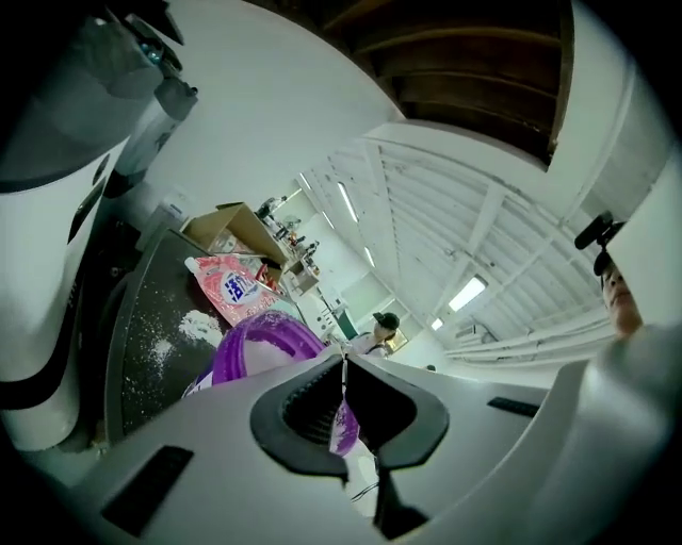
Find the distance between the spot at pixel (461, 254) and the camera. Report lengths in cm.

171.1cm

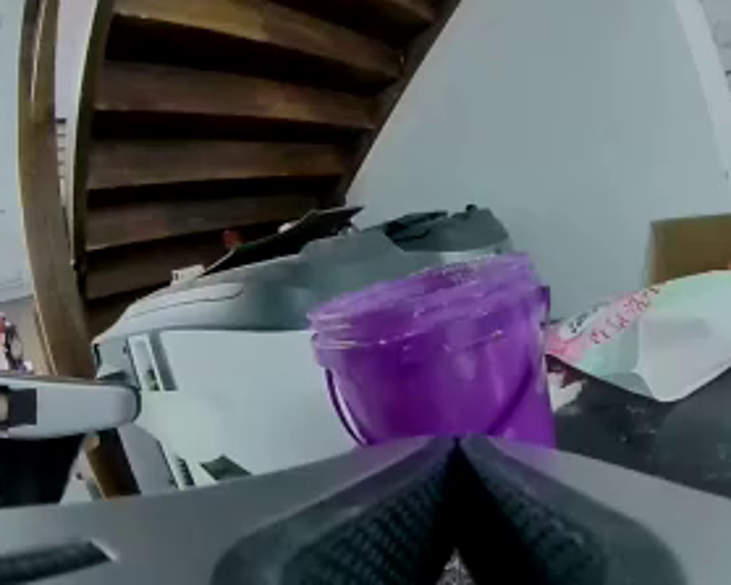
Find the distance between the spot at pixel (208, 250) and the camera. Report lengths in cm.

186.4cm

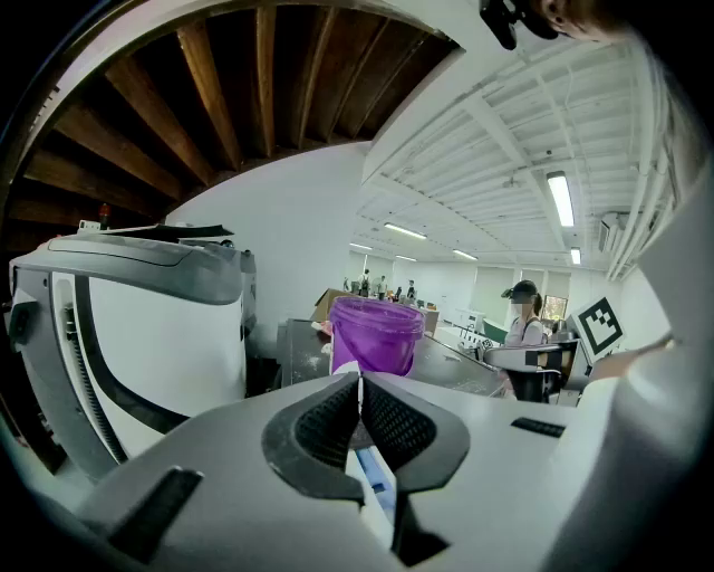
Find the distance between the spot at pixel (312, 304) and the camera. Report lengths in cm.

156.4cm

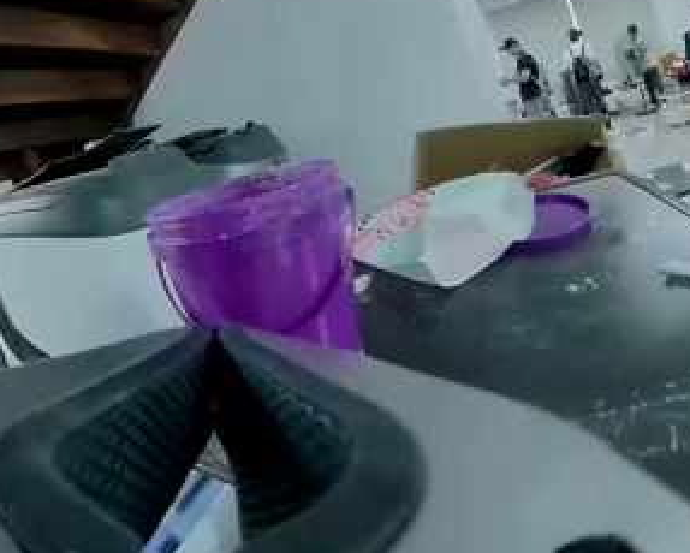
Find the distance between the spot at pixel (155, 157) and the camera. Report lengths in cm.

58.9cm

